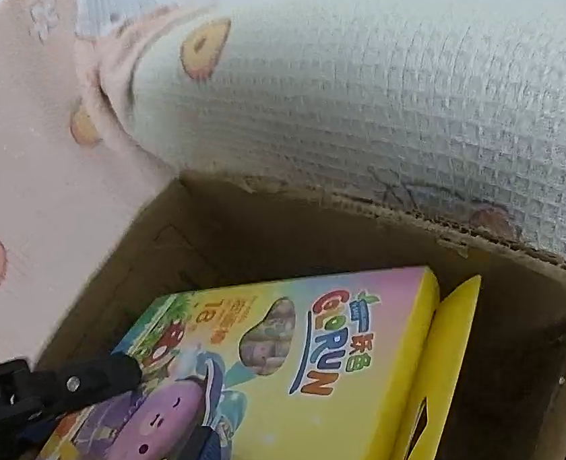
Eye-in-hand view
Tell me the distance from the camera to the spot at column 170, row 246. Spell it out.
two hundred twenty-two millimetres
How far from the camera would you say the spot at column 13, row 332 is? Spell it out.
three hundred seventy-six millimetres
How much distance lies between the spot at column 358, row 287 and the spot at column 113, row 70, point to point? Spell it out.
three hundred twenty-two millimetres
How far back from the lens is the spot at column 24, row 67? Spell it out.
three hundred twenty-three millimetres
